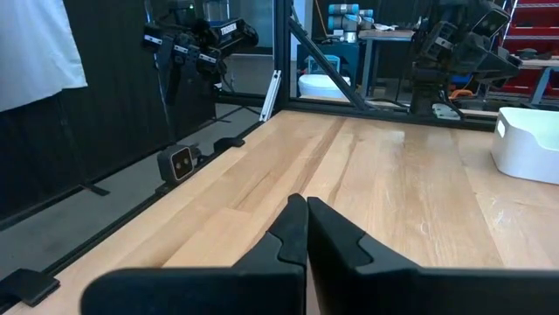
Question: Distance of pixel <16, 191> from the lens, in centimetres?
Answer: 191.1 centimetres.

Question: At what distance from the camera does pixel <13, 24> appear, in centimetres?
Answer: 172.3 centimetres.

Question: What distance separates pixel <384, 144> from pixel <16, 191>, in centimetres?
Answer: 242.7 centimetres.

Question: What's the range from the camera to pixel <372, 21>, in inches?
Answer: 113.1 inches.

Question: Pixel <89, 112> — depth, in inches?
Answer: 89.2 inches.

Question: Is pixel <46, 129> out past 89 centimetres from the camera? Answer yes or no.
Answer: Yes.

